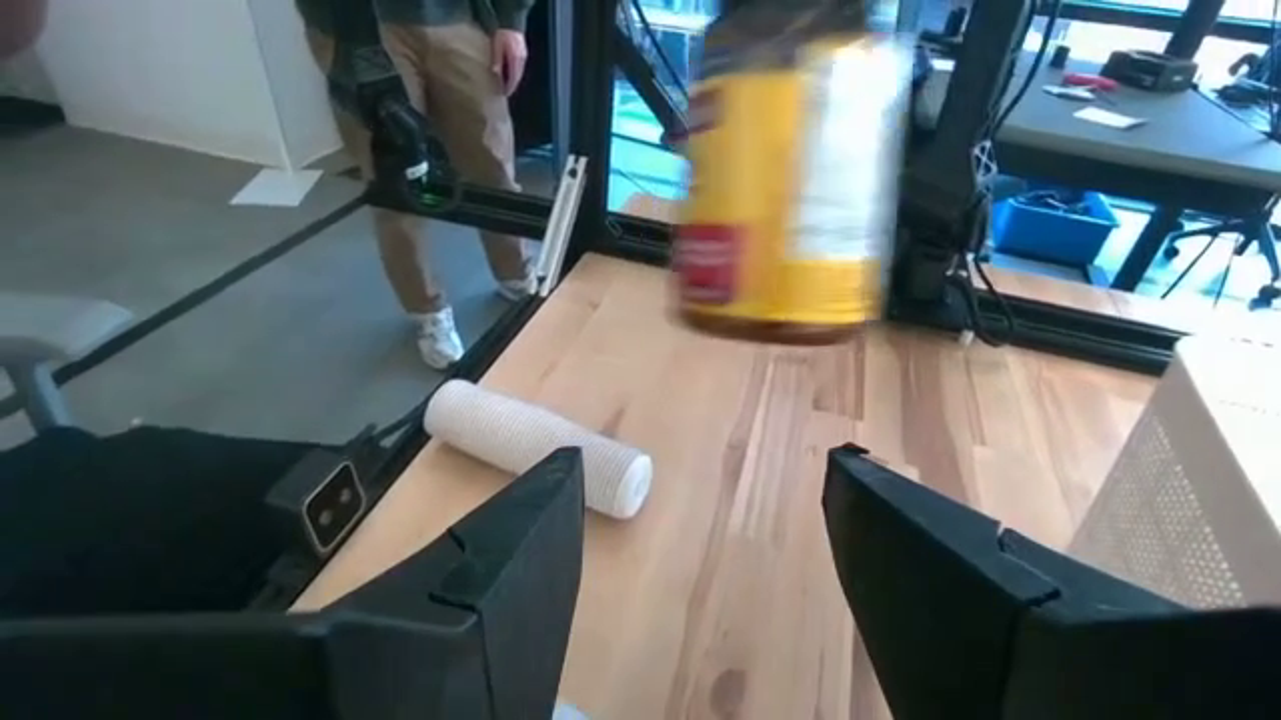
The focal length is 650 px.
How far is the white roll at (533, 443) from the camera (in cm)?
46.0
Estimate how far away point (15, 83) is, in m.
3.085
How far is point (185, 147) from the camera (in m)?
2.930
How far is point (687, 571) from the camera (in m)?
0.409
